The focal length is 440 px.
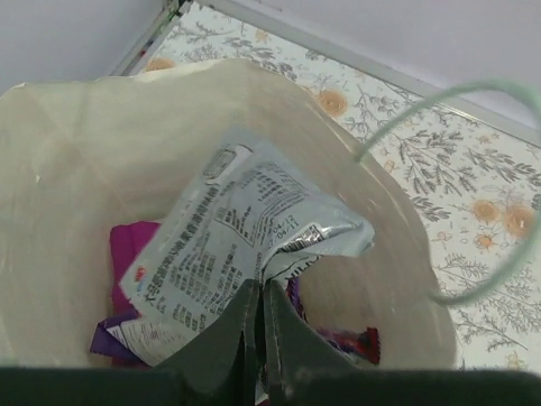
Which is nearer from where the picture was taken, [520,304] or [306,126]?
[306,126]

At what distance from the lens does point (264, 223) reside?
0.502ft

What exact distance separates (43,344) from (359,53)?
0.52 metres

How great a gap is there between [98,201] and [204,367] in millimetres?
266

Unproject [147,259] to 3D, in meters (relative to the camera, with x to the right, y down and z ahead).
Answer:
(-0.051, 0.024, 0.181)

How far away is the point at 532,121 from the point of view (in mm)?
544

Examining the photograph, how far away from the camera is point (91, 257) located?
0.995 ft

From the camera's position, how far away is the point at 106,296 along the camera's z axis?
1.021 feet

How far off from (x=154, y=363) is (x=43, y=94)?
6.43 inches

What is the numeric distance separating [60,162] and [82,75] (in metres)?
0.32

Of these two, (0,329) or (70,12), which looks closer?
(0,329)

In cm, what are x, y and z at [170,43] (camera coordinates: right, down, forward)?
(-13.0, -20.6, 57.7)

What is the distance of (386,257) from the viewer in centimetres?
21.8

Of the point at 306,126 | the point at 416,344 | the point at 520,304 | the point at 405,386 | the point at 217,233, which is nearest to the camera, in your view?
the point at 405,386

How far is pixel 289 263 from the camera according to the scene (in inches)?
5.58

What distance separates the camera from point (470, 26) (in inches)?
19.35

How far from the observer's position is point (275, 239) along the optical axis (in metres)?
0.14

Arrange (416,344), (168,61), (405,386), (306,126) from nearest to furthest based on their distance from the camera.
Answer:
1. (405,386)
2. (416,344)
3. (306,126)
4. (168,61)

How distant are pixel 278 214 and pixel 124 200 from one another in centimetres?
21.9

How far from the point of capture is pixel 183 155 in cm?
30.0

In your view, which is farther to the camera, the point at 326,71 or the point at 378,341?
the point at 326,71

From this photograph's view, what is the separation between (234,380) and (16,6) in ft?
1.52

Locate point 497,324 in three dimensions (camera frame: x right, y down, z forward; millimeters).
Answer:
(237, 127, 442)
